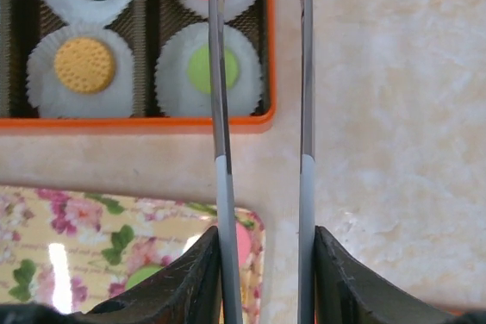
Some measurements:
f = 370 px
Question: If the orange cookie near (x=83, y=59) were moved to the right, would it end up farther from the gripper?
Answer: no

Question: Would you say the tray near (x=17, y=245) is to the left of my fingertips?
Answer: yes

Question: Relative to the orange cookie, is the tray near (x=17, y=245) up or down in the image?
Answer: down

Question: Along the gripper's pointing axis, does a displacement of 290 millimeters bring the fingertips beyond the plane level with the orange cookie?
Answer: yes

